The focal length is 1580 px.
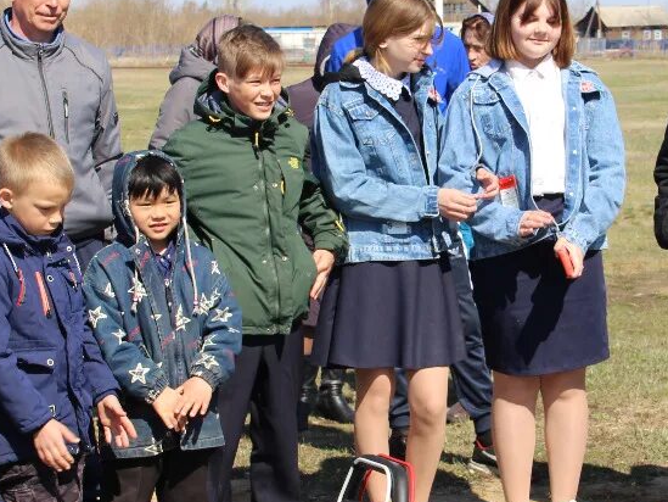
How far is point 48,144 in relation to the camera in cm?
492

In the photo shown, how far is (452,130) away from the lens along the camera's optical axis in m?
5.79

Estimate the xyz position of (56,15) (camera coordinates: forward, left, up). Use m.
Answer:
(5.82, 0.99, 0.85)

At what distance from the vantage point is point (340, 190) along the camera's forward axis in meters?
5.69

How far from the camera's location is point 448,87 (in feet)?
22.7

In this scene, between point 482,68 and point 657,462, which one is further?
point 657,462

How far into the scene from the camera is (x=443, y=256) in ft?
19.2

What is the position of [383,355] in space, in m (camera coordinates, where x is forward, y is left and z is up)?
(5.72, -0.18, -0.38)

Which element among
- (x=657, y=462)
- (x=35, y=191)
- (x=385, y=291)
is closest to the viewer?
(x=35, y=191)

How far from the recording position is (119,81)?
57277mm

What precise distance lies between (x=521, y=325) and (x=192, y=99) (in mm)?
1782

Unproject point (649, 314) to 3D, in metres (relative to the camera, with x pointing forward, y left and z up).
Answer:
(11.46, -2.31, -0.47)

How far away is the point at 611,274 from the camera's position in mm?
13495

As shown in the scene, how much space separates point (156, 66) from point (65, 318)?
7237 cm

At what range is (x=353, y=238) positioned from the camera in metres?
5.78

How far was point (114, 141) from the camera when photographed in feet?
19.8

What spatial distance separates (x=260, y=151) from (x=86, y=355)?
3.37 ft

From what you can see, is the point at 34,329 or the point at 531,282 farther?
the point at 531,282

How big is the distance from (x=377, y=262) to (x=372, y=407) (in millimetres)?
540

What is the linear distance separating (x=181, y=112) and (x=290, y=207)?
119 cm

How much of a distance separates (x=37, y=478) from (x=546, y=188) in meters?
2.11

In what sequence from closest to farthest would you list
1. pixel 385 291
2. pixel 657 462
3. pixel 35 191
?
pixel 35 191, pixel 385 291, pixel 657 462

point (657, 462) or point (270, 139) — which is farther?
point (657, 462)
